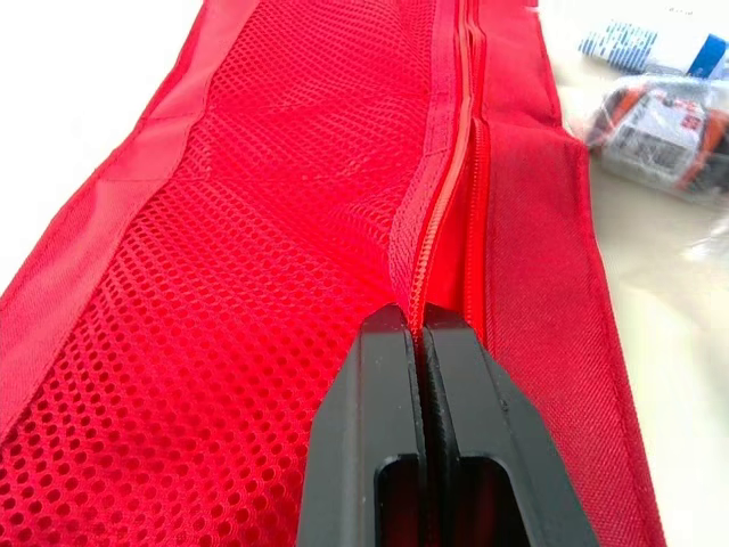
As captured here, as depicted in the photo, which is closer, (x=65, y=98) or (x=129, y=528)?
(x=129, y=528)

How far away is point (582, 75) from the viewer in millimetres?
188

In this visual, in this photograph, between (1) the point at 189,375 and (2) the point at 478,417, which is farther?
(1) the point at 189,375

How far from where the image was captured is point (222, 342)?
0.367ft

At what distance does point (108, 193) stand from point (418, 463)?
0.157 m

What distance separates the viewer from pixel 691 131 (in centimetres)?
16.3

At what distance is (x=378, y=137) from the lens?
14.9 centimetres

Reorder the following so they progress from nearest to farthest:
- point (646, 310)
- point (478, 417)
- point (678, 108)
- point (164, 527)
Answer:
point (478, 417) < point (164, 527) < point (646, 310) < point (678, 108)

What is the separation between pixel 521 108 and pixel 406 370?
0.463ft

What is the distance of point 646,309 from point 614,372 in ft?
0.075

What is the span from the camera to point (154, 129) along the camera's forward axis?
184 millimetres

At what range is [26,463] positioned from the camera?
99 millimetres

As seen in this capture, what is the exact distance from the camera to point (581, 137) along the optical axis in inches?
6.62

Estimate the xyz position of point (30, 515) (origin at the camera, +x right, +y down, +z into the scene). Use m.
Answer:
(-0.069, 0.050, 0.091)

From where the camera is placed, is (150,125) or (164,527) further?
(150,125)

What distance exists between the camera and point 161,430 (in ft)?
0.332

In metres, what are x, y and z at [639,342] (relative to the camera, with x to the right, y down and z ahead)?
(0.074, 0.018, 0.120)

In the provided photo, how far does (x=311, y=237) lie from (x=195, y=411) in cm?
5.5

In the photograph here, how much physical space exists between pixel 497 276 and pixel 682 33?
161 mm

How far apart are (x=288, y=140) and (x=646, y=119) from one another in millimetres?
134

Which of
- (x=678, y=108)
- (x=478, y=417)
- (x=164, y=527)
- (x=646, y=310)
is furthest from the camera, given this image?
(x=678, y=108)

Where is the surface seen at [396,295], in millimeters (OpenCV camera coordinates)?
(7, 5, 102)

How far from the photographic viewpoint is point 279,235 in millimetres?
131
